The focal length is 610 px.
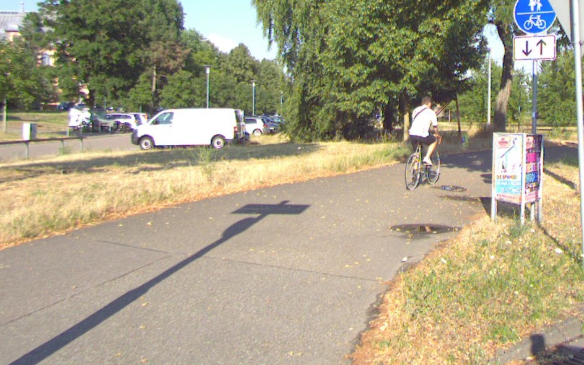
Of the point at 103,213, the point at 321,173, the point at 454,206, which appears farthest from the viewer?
the point at 321,173

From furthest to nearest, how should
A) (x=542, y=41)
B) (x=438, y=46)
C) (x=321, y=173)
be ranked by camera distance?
(x=438, y=46), (x=321, y=173), (x=542, y=41)

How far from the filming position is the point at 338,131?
29846 mm

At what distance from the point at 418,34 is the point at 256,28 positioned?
880cm

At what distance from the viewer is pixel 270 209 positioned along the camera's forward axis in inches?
369

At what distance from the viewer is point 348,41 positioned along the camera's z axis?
22.3 meters

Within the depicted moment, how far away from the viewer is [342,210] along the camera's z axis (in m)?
9.24

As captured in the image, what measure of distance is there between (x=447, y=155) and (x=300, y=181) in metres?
7.97

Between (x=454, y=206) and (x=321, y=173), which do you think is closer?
(x=454, y=206)

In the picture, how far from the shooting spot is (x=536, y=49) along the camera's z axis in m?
7.78

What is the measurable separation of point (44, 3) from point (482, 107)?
5092cm

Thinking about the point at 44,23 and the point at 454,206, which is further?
the point at 44,23

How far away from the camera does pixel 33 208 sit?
8.85 meters

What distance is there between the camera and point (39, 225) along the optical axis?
7840 millimetres

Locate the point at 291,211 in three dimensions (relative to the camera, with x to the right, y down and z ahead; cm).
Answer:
(2, 40, 912)

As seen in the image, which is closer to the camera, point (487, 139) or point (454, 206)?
point (454, 206)

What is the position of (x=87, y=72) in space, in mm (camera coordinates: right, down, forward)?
(-23716, -12734, 76272)

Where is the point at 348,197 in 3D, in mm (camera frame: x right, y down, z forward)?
(989, 235, 10554)

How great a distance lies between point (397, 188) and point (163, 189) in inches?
168

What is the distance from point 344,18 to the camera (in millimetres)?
23329

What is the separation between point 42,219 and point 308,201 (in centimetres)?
380

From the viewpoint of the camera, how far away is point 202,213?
902 cm

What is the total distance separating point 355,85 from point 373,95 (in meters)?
5.44
